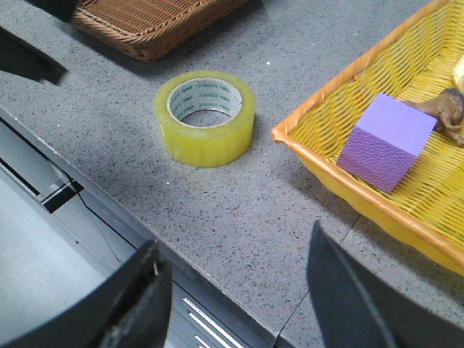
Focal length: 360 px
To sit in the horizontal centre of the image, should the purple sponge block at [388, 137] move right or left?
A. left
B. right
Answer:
A. left
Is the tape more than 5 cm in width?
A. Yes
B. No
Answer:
A. Yes
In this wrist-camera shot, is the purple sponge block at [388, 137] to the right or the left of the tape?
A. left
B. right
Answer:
B. right
